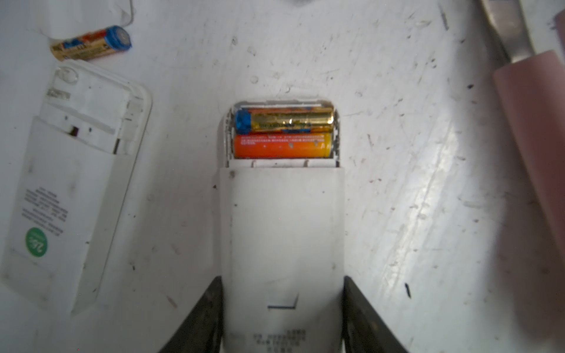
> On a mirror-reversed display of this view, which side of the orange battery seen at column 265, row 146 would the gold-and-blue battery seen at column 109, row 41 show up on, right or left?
Right
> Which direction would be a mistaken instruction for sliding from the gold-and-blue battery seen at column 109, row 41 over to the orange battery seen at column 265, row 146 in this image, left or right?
Left
